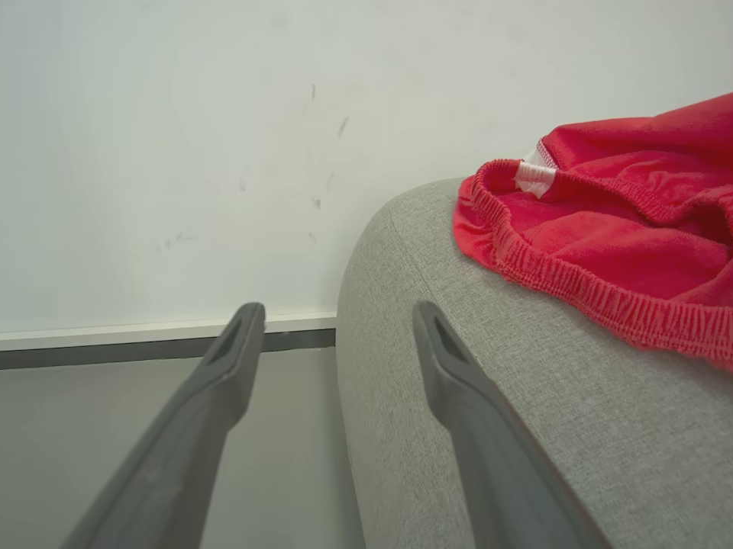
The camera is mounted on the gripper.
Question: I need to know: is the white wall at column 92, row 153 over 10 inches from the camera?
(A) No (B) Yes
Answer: B

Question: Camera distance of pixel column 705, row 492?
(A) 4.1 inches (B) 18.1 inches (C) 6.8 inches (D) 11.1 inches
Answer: A

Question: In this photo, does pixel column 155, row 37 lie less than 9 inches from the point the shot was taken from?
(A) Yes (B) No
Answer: B

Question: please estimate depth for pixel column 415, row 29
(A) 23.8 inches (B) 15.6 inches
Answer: B

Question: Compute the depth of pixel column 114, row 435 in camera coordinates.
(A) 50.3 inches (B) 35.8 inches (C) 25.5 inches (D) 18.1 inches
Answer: D

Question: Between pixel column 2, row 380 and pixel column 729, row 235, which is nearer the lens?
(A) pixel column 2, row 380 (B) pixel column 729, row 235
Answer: B

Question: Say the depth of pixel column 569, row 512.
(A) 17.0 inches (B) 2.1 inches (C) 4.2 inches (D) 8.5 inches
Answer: B

